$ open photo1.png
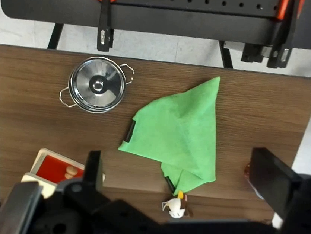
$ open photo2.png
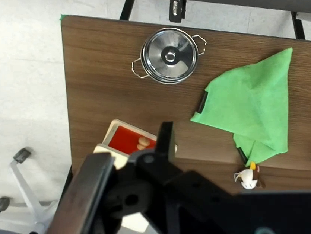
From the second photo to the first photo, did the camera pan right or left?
Right.
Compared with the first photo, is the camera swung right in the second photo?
No.
